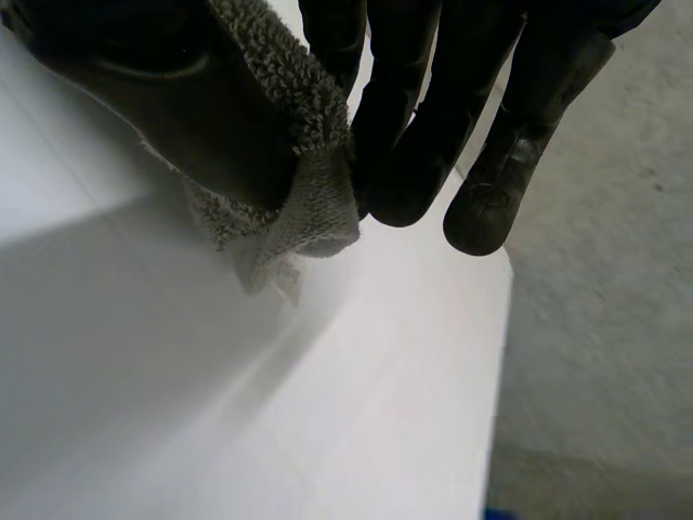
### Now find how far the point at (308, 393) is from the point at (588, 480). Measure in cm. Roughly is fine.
Just about 77cm.

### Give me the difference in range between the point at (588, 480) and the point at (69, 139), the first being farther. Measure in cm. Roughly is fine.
The point at (588, 480) is farther by 58cm.

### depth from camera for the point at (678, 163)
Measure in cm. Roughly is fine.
Maybe 53cm.

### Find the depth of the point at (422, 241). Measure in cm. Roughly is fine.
I'd estimate 42cm.

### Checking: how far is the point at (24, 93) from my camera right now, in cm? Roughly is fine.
I'd say 17cm.

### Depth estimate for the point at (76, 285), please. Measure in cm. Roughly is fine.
The point at (76, 285) sits about 16cm away.

